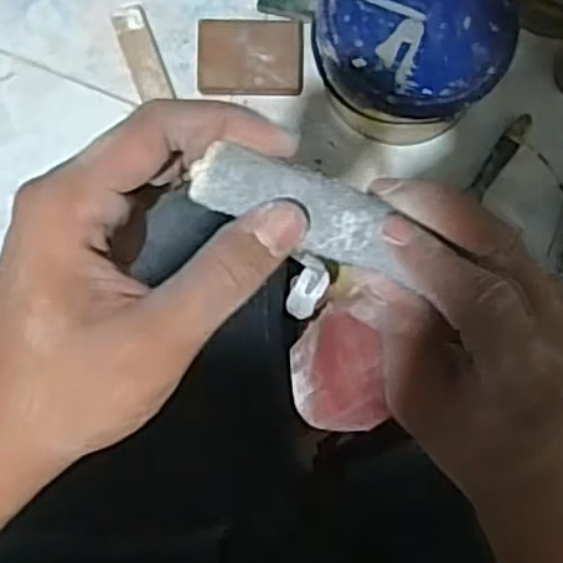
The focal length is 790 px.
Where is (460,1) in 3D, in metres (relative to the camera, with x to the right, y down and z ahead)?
(0.160, -0.251, 0.670)

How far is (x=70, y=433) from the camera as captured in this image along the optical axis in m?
0.284

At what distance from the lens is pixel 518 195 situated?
0.861 metres

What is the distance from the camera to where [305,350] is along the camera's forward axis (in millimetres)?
389

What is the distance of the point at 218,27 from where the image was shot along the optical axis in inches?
33.35

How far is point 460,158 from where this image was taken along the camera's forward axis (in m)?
0.856

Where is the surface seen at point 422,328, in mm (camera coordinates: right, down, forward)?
(52, 16, 288)

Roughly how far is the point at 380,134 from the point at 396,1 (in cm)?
20.7

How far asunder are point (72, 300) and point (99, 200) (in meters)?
0.034

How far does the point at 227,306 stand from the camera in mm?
271

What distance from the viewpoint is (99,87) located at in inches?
34.73

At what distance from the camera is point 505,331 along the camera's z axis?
25.2 centimetres

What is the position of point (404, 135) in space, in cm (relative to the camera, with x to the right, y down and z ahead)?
(13.7, -16.2, 85.5)

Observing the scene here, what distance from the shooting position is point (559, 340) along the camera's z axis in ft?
0.894
